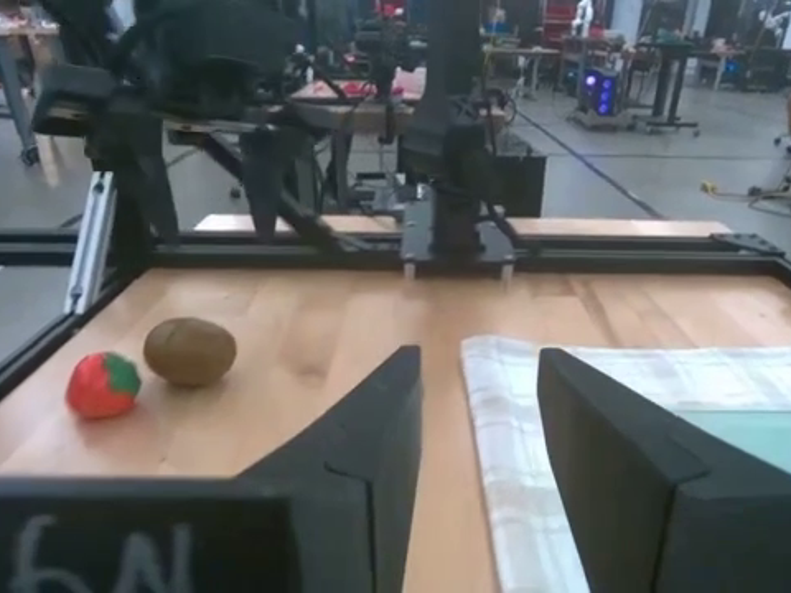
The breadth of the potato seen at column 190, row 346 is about 6.3 centimetres.
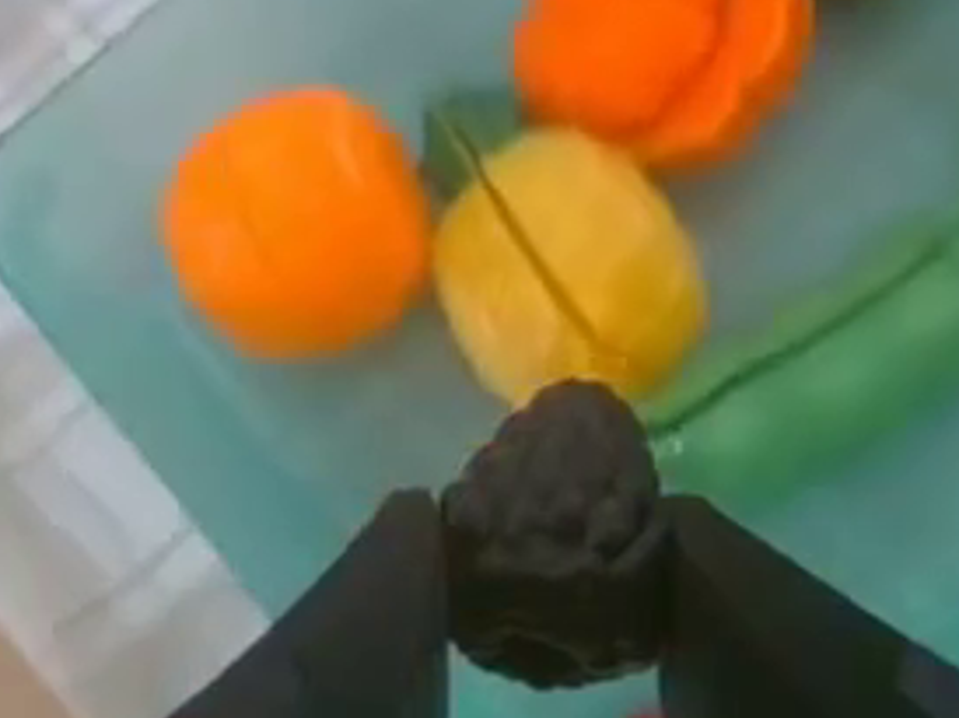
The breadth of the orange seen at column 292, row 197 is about 4.9 centimetres.
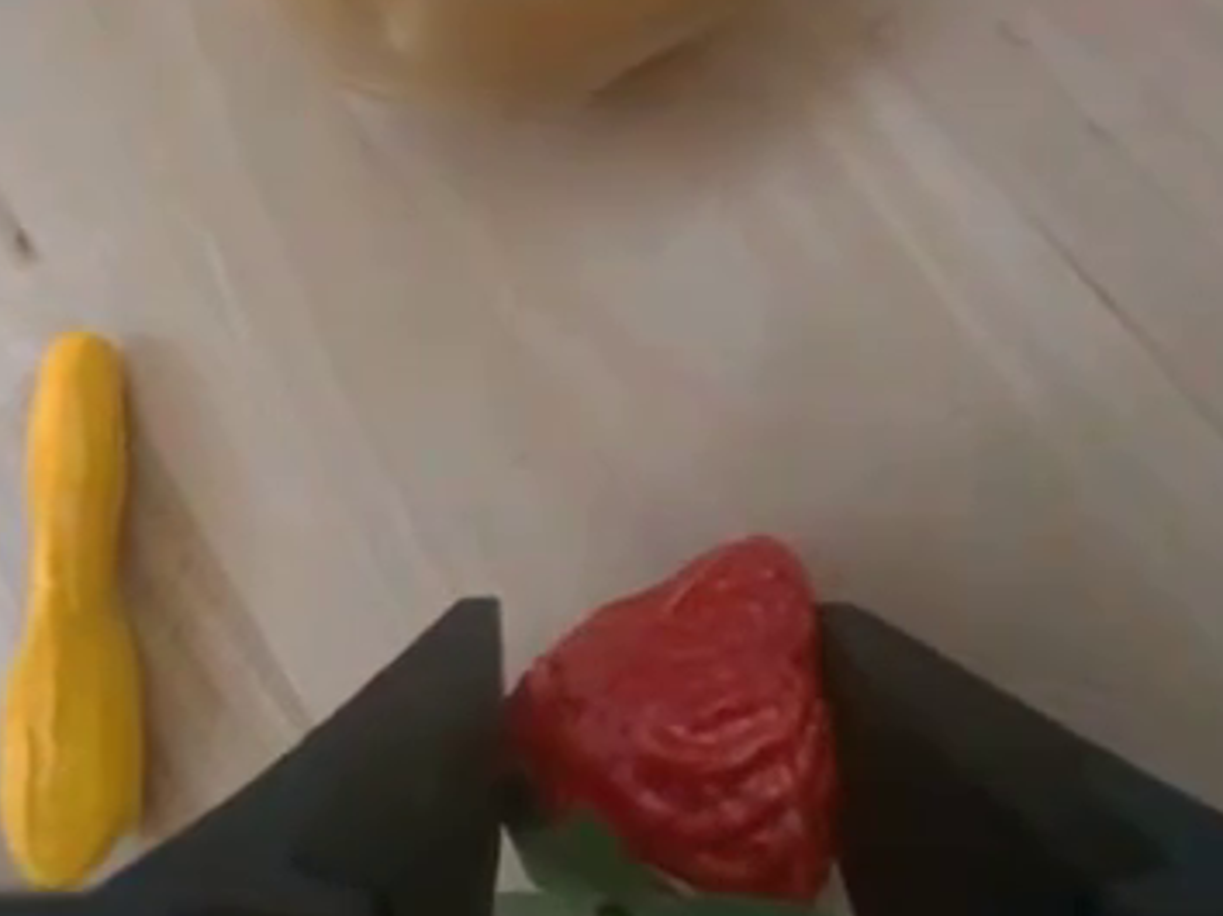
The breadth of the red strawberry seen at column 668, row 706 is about 2.4 centimetres.
